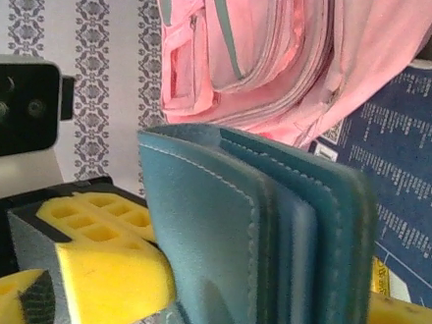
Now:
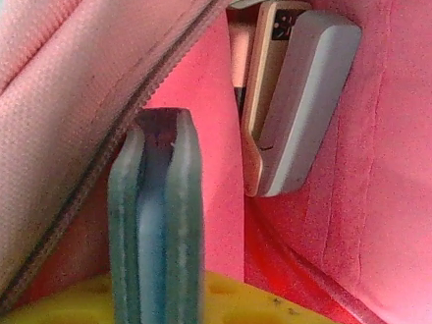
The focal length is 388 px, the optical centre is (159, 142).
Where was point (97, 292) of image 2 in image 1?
on the gripper
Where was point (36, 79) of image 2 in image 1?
out of view
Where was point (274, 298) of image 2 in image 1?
on the gripper
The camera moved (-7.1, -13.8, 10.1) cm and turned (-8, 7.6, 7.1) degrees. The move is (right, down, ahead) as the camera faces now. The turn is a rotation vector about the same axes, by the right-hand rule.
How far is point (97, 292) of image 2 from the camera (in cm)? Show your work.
Match in image 1: it moves with the camera, so can't triangulate
Depth by eye ≈ 7.8 cm
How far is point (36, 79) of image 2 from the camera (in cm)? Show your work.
Match in image 1: out of view, so can't triangulate
Depth by eye ≈ 6.8 cm
